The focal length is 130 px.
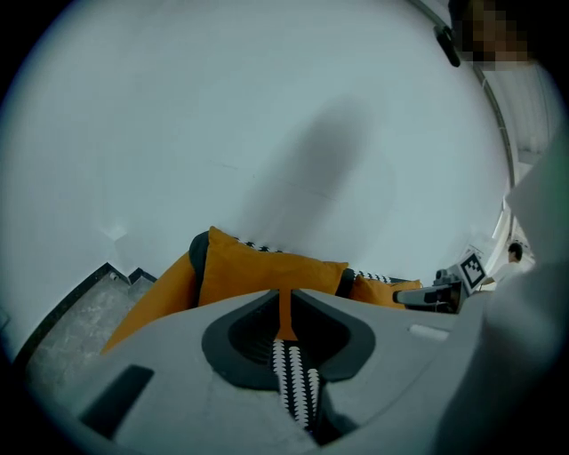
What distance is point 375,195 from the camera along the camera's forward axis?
51.6 cm

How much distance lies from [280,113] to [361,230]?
595mm

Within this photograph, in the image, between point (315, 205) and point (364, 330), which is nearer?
point (364, 330)

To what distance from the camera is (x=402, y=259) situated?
662 mm

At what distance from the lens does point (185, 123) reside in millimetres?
383

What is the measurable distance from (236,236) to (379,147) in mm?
720

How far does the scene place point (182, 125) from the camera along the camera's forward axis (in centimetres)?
38.6

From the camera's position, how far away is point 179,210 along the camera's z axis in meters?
0.523

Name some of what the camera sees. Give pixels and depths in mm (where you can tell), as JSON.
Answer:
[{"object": "large cushion", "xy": [268, 271]}, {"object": "smaller cushion", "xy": [378, 289], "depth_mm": 482}]

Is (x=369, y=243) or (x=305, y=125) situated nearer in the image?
(x=305, y=125)

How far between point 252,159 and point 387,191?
58.8 cm

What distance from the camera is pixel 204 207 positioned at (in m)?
0.524

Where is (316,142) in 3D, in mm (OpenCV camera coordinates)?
(117, -304, 439)

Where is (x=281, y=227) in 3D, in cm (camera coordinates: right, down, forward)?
(-1.1, 0.7, 56.6)

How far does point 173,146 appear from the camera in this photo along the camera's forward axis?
0.414 m

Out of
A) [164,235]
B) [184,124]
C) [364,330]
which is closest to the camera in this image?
[364,330]

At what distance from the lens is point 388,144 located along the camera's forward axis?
0.430m

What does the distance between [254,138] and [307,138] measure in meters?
0.190
